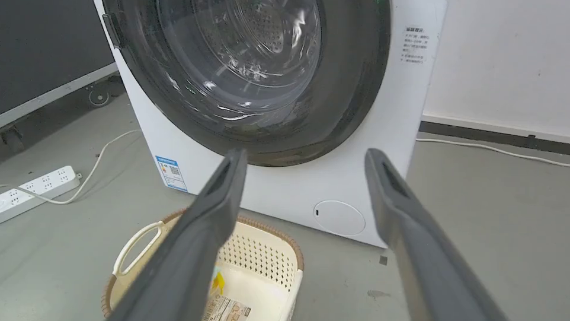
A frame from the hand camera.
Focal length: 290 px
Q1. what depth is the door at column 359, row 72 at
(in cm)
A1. 36.6 centimeters

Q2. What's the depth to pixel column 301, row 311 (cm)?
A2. 57.8 centimeters

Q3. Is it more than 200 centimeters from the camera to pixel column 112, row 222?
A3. no

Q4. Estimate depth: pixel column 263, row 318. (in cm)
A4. 56.8 centimeters

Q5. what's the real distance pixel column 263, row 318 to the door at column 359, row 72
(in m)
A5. 0.476 meters

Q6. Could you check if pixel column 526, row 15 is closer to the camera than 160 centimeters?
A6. yes

